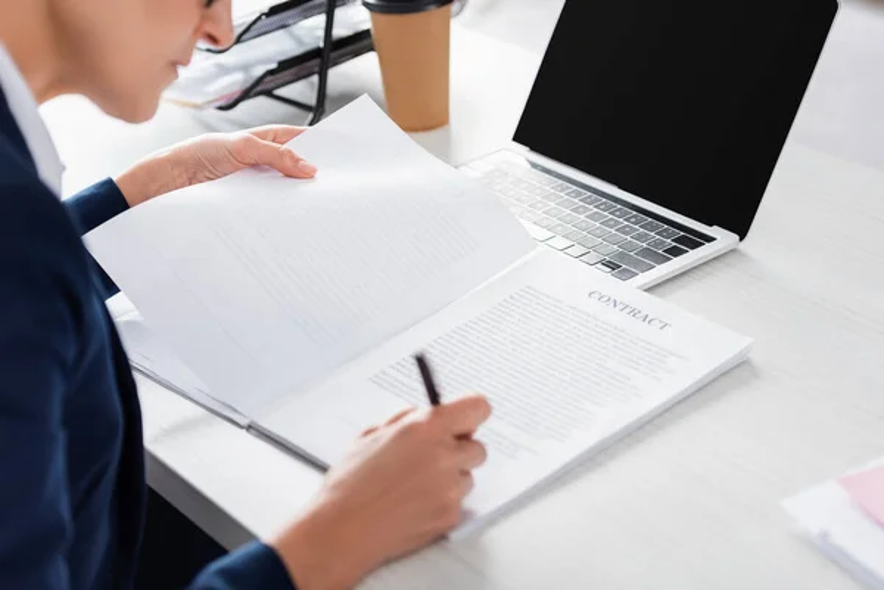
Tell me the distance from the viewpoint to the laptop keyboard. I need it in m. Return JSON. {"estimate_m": 1.235}
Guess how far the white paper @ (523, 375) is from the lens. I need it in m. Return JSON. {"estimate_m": 1.055}
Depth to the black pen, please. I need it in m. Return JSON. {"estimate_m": 0.981}
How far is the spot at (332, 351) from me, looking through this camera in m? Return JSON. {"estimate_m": 1.080}
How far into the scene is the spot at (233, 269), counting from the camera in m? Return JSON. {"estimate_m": 1.104}
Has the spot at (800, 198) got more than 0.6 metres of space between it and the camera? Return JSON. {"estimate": true}
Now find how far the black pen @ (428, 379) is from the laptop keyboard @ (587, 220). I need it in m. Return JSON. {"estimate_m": 0.295}
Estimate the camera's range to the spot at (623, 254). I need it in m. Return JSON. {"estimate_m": 1.188}
